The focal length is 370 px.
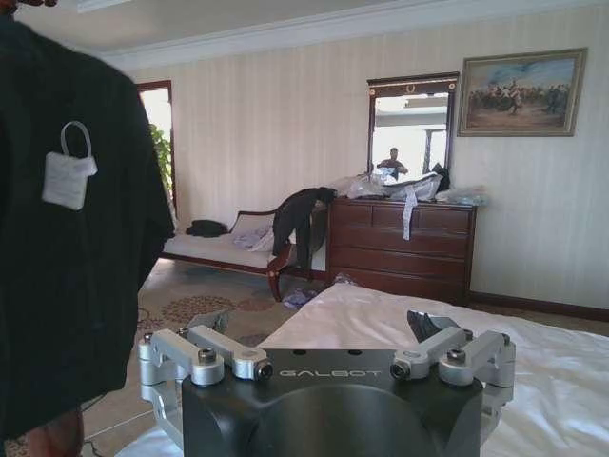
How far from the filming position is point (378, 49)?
3.245m

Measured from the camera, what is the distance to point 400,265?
115.71 inches

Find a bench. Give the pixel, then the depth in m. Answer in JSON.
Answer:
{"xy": [219, 250], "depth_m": 3.421}

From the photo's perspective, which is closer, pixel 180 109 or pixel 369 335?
pixel 369 335

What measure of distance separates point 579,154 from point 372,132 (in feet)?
5.142

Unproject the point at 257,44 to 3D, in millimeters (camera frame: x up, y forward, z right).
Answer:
(1871, 3712, -419)

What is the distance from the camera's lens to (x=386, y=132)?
3274mm

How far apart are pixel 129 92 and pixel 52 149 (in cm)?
17.9

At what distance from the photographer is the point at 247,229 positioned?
12.722 feet

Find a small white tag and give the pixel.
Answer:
(68, 177)

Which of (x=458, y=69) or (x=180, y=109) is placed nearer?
(x=458, y=69)

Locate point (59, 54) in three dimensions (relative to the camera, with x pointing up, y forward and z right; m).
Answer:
(0.269, 0.564, -0.365)

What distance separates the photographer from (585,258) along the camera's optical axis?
279.8 cm

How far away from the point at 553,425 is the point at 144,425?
5.063ft

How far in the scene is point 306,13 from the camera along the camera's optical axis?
3343mm

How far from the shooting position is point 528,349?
42.63 inches

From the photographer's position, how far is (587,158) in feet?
8.913

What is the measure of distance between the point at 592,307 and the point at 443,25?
8.220 ft

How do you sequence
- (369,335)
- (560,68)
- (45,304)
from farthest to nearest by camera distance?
(560,68) → (369,335) → (45,304)
